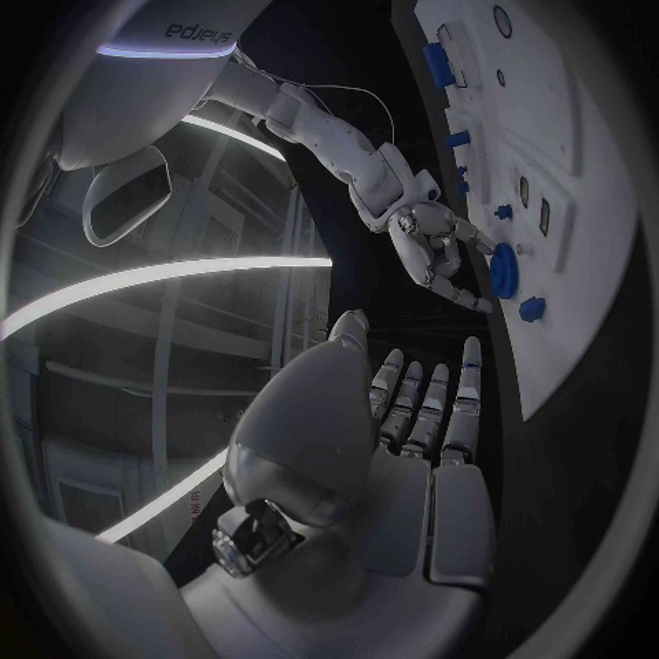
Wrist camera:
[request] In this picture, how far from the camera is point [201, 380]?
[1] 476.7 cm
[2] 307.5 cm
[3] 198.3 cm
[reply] [3] 198.3 cm
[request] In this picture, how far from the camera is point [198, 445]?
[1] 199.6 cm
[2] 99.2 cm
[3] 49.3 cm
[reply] [1] 199.6 cm
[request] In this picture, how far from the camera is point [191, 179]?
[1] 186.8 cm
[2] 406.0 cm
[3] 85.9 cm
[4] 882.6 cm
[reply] [1] 186.8 cm
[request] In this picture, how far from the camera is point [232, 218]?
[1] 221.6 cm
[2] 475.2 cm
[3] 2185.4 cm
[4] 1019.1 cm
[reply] [1] 221.6 cm
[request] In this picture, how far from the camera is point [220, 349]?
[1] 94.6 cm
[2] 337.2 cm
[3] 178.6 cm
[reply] [3] 178.6 cm
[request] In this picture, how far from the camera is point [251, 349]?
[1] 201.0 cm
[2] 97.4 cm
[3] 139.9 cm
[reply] [1] 201.0 cm
